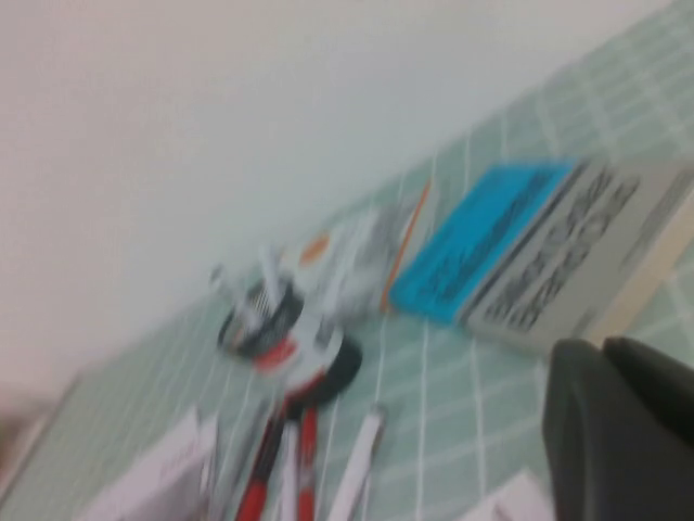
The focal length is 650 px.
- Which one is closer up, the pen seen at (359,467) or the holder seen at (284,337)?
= pen
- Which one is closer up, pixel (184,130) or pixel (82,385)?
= pixel (184,130)
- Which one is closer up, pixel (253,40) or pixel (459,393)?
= pixel (459,393)
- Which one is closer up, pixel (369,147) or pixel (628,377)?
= pixel (628,377)
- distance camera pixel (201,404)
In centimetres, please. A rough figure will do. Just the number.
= 76
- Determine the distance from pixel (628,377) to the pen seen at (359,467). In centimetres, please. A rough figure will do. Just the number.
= 39
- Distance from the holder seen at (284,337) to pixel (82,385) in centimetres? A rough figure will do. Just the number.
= 80
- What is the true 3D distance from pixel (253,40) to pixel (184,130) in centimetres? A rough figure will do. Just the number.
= 16
